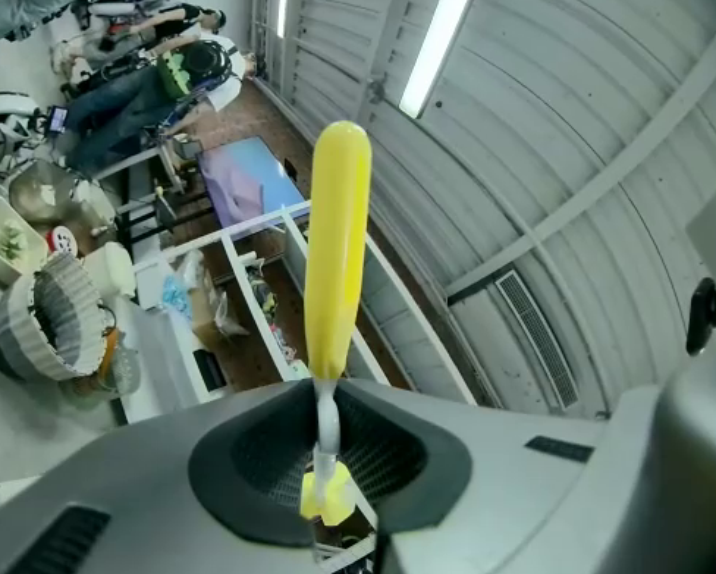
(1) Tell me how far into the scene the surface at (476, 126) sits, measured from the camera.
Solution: The camera is 1.47 m from the surface at (476, 126).
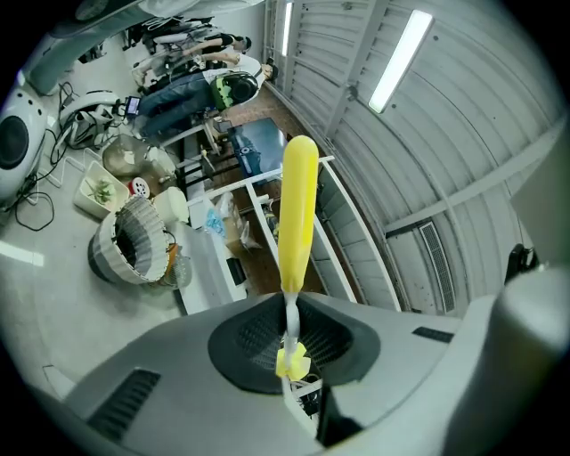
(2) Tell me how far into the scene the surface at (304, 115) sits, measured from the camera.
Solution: The camera is 2.61 m from the surface at (304, 115).
